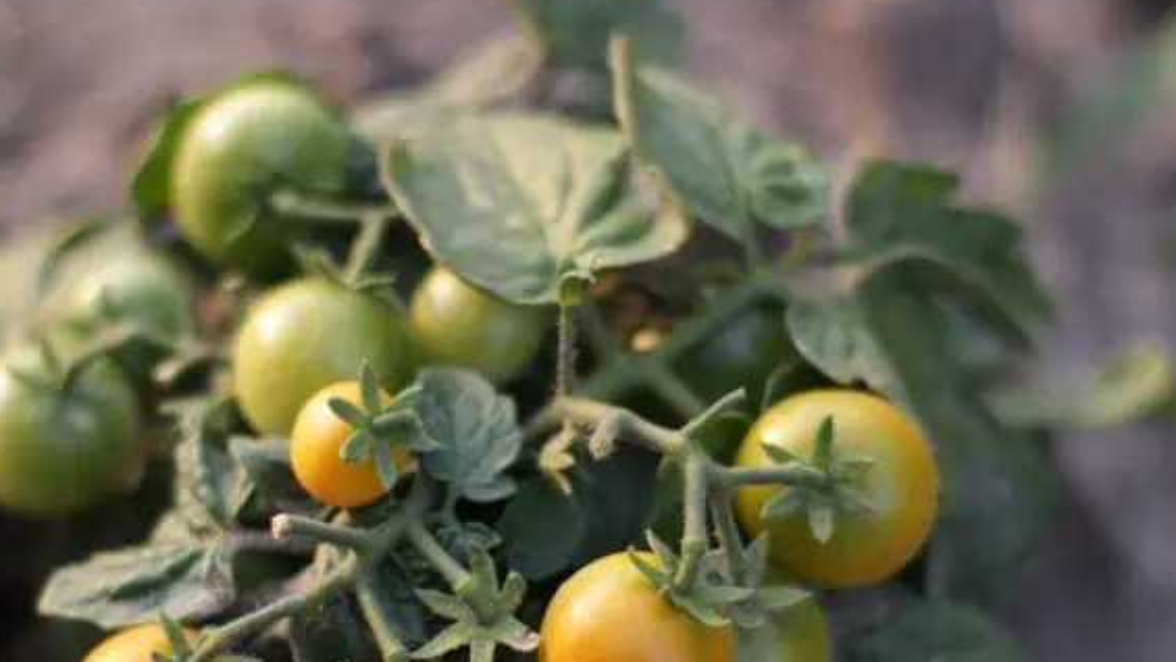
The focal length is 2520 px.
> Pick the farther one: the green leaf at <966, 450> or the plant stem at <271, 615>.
green leaf
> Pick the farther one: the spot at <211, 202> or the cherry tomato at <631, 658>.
spot at <211, 202>
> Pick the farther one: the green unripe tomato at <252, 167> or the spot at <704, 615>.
green unripe tomato at <252, 167>
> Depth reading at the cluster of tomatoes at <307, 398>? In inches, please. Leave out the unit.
13.7
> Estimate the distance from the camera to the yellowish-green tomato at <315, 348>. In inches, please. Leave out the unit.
13.7
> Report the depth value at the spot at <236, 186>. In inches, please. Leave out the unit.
14.8
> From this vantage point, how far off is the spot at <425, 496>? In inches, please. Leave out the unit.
13.3
